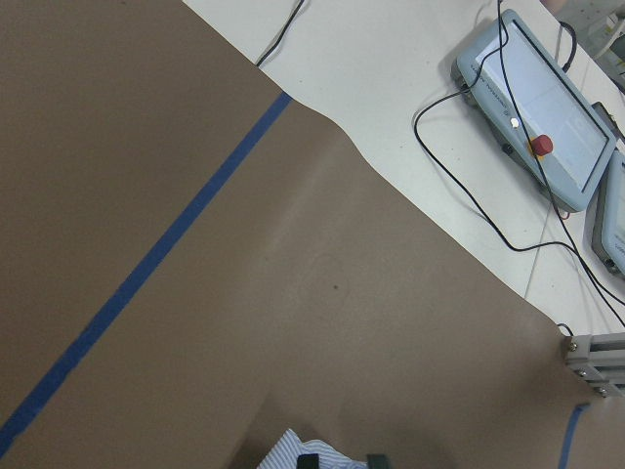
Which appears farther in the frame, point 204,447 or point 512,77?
point 512,77

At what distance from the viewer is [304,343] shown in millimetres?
325

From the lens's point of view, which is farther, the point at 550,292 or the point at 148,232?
the point at 550,292

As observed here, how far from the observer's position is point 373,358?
349mm

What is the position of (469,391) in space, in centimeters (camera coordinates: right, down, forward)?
(13.2, 13.0, 38.3)

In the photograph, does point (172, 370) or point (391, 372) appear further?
point (391, 372)

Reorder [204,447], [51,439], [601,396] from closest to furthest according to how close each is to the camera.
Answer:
[51,439]
[204,447]
[601,396]

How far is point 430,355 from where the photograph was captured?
0.375 metres

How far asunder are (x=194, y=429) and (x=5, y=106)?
22.8cm

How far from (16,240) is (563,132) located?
74.7 cm

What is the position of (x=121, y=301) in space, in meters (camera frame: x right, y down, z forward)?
(-0.116, 0.039, 0.276)

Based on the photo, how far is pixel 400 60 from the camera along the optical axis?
63.0 cm

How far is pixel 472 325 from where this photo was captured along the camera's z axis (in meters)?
0.405

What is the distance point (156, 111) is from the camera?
1.053 feet

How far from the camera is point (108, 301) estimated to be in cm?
27.3

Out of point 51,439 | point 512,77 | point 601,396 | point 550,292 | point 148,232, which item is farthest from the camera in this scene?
point 512,77

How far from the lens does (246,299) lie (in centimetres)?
31.4

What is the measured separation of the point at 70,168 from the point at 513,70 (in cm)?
65.0

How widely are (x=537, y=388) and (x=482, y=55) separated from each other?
475mm

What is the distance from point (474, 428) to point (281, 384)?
0.177 meters

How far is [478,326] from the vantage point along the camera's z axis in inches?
16.07

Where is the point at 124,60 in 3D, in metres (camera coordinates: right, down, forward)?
(-0.133, -0.125, 0.321)

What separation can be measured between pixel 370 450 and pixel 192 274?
0.585 ft
